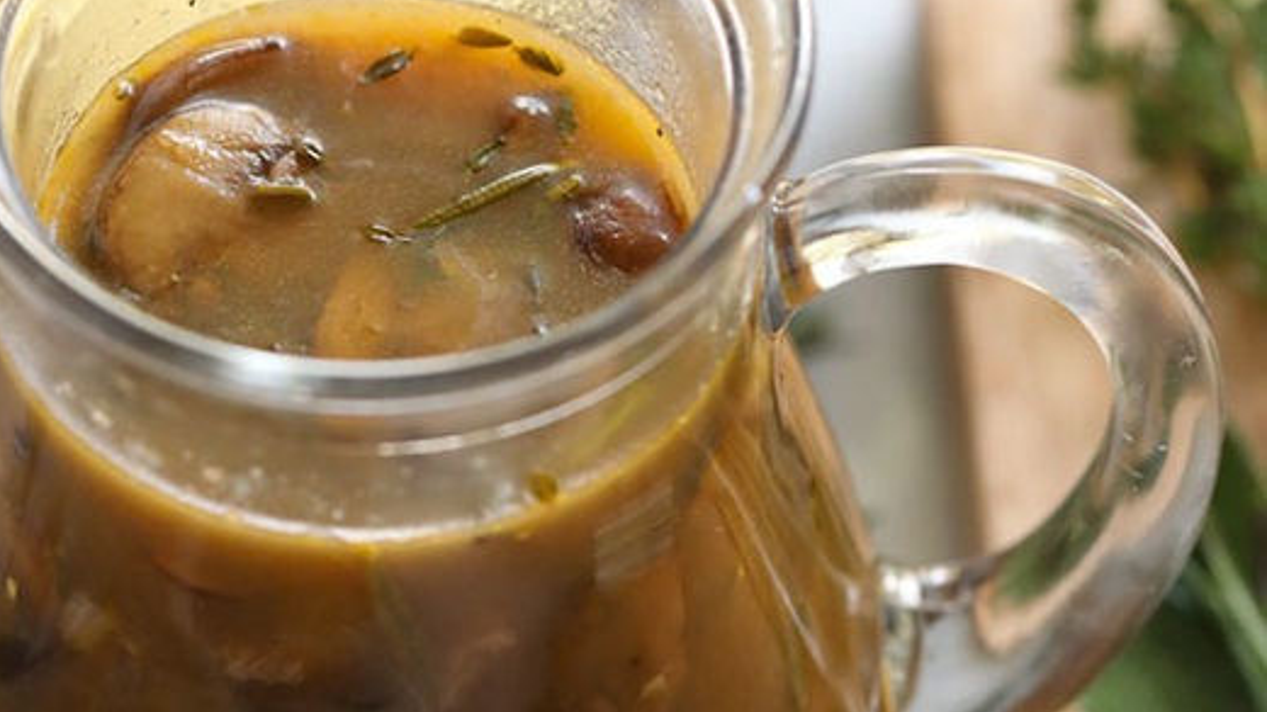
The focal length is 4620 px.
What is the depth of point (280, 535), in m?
0.433
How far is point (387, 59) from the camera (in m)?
0.468
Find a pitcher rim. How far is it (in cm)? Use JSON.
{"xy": [319, 373], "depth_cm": 41.4}
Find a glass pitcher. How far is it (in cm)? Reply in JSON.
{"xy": [438, 589], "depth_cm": 43.5}
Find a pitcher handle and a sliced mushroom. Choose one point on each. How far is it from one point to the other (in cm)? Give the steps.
Pitcher handle: pixel (1127, 479), depth ≈ 47.8 cm
Sliced mushroom: pixel (190, 188), depth ≈ 45.3 cm
Difference across the image ≈ 10.0 cm
Depth difference = 47.8 - 45.3 = 2.5 cm
Total distance = √(difference across the image² + depth difference²) = √(10.0² + 2.5²) = 10.3 cm
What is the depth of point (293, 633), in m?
0.438
